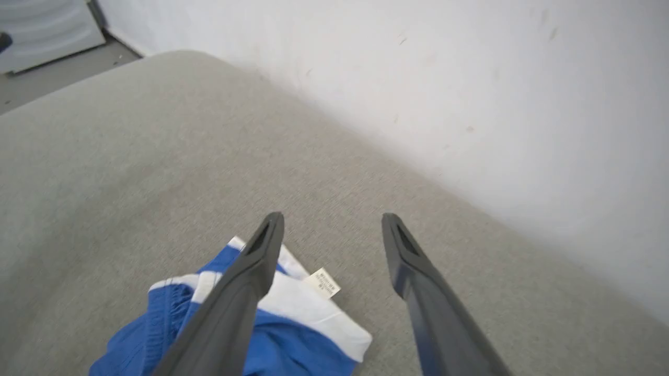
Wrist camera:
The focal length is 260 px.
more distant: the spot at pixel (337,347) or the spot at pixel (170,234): the spot at pixel (170,234)
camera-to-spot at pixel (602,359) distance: 23.8 centimetres
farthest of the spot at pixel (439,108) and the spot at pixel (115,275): the spot at pixel (439,108)
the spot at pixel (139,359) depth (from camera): 18.4 centimetres
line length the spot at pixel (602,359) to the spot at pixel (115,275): 48.9 centimetres
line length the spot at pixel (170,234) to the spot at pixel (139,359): 12.1 centimetres
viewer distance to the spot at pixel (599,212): 35.5 centimetres
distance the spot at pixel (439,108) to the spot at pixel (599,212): 27.6 centimetres
